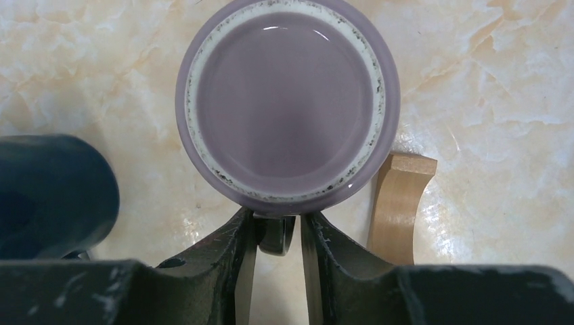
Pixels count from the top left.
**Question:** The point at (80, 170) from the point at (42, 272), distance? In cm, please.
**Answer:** 18.1 centimeters.

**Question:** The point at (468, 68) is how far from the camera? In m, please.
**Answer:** 0.172 meters.

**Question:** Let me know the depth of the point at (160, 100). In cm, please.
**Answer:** 19.5 centimeters.

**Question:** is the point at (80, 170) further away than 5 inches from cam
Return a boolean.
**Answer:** True

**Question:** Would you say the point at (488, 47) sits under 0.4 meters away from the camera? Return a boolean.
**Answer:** True

